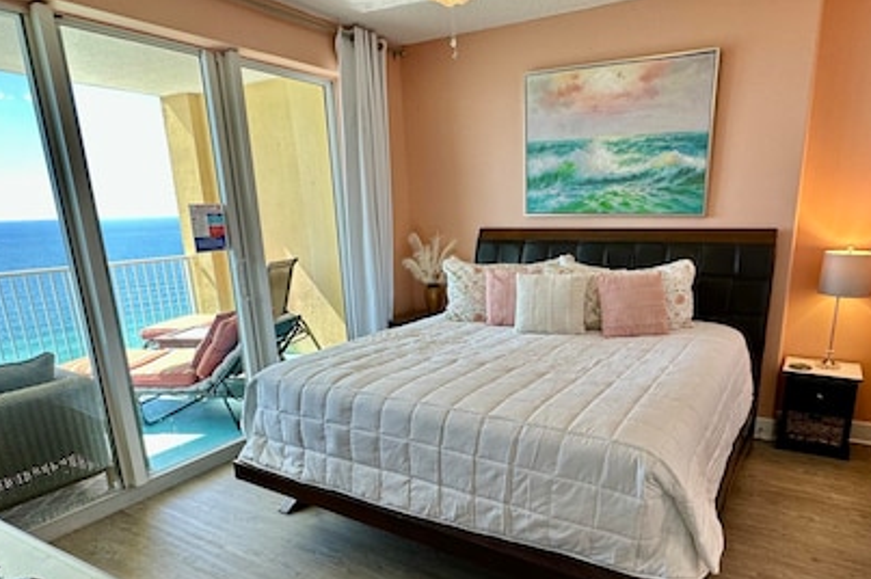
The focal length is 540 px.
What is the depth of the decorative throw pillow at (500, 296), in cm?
325.6
